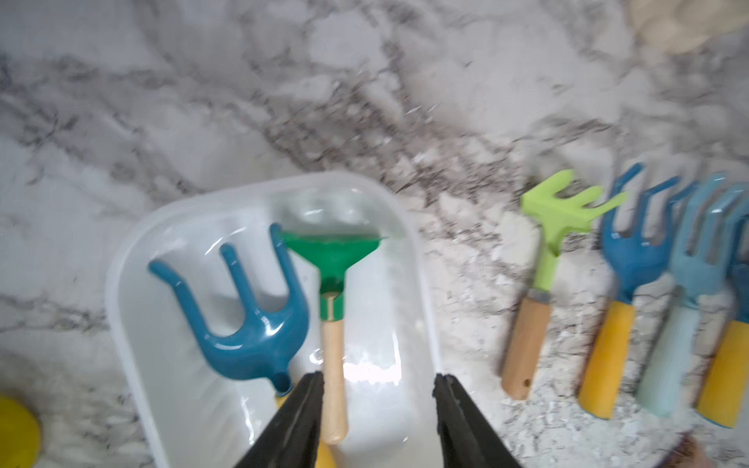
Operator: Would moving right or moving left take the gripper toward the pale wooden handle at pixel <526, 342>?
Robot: right
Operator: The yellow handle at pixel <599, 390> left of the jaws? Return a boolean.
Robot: false
